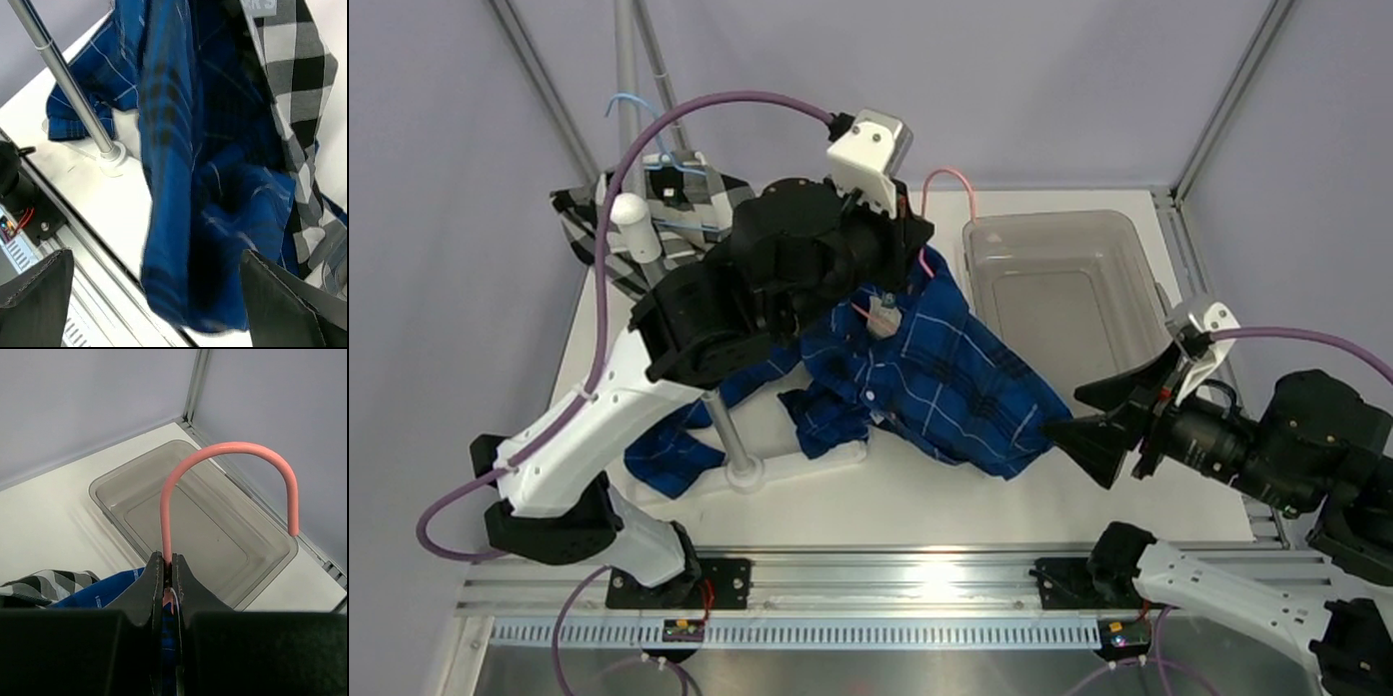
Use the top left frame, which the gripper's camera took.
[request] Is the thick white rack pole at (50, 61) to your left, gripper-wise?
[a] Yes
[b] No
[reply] [a]
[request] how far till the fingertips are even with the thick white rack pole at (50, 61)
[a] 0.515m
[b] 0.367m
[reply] [b]
